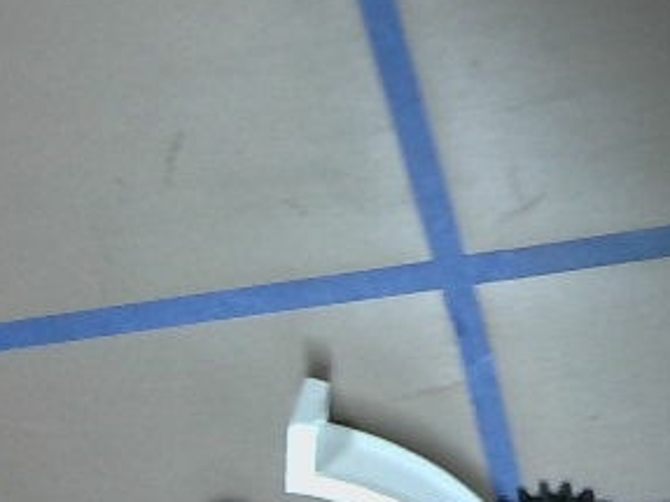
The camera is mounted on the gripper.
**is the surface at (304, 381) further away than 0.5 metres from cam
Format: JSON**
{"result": false}

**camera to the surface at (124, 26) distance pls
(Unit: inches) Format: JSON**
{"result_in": 11.7}

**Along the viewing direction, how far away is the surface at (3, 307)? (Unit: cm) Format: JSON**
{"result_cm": 34.9}

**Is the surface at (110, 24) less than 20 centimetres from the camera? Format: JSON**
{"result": false}

